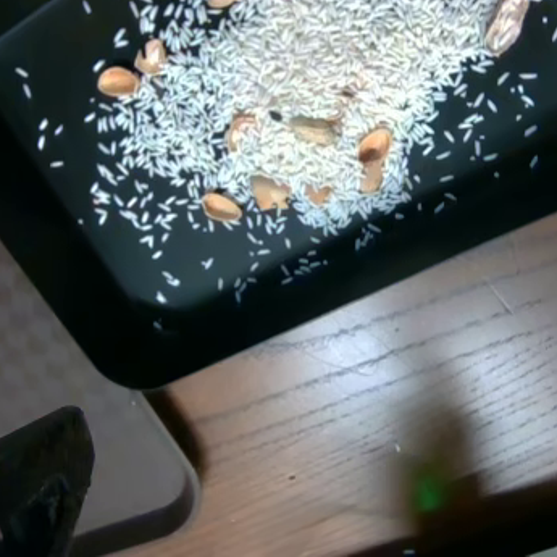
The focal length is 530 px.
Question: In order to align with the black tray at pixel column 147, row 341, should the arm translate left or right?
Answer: Left.

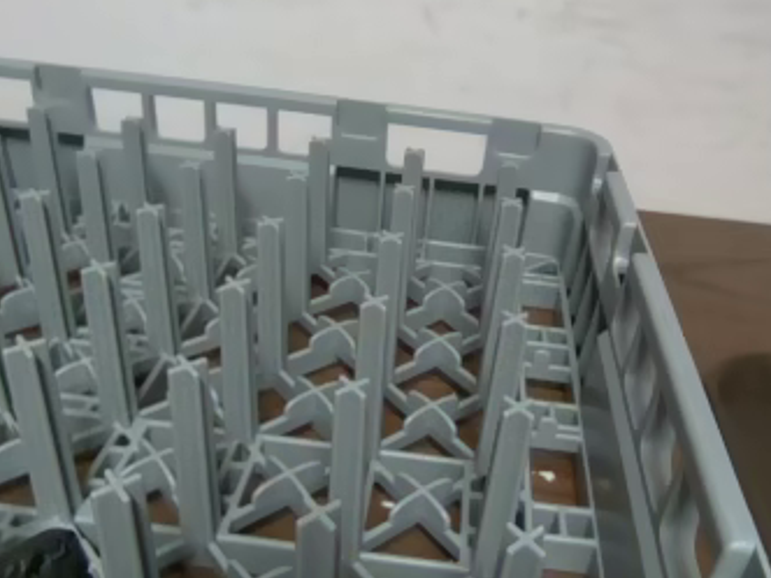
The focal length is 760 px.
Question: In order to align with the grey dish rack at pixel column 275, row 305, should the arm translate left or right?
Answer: Left.

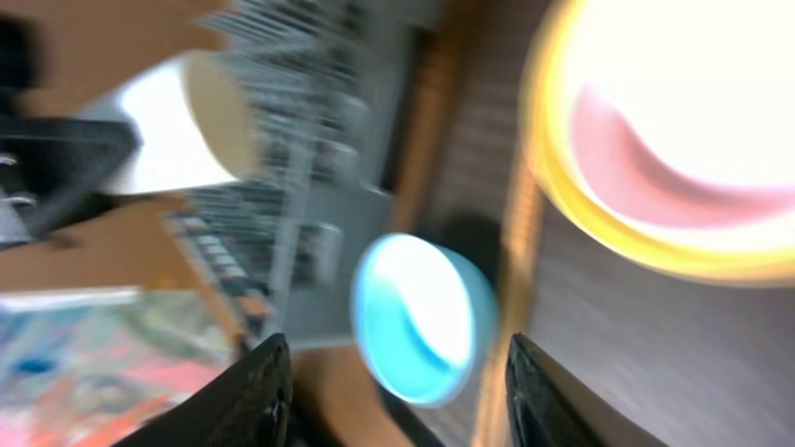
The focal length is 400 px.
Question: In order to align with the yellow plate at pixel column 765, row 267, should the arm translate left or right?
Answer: Right.

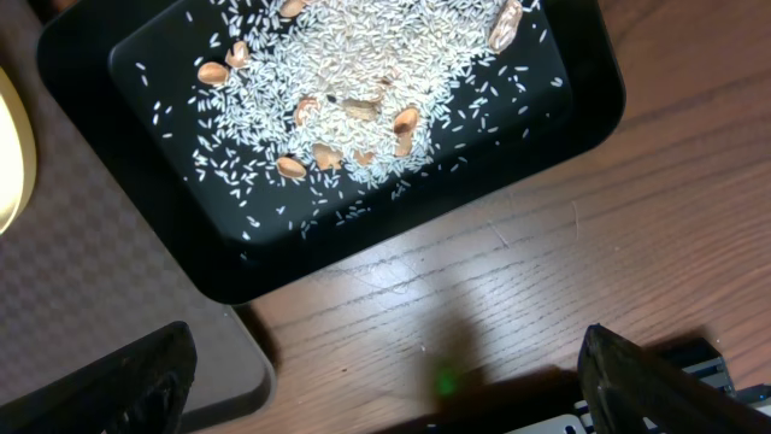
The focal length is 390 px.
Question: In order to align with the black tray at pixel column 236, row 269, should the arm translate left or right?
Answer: Left.

